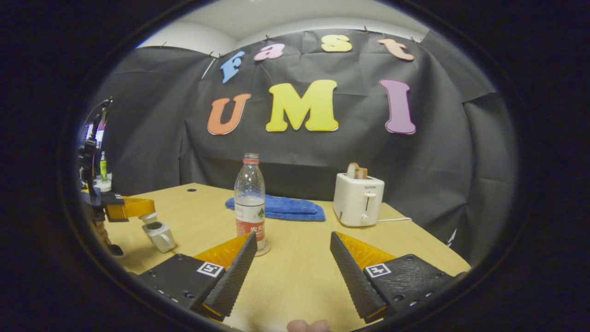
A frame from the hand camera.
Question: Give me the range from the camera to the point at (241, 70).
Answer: Approx. 810 millimeters

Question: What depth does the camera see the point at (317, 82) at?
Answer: Approx. 633 millimeters

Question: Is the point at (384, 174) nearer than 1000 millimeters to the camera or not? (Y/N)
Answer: Y

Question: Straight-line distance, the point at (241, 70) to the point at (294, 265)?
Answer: Approx. 1272 millimeters

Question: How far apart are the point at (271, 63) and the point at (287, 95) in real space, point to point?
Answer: Approx. 374 millimeters

